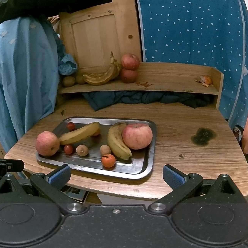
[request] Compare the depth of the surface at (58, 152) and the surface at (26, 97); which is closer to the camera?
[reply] the surface at (58, 152)
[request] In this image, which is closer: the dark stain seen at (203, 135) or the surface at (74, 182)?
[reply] the surface at (74, 182)
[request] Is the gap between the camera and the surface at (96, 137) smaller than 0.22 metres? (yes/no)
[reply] no
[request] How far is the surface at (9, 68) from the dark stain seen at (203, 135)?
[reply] around 0.662 metres
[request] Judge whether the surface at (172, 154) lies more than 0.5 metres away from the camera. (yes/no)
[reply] no
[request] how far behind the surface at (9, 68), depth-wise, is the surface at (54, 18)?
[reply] around 0.395 metres
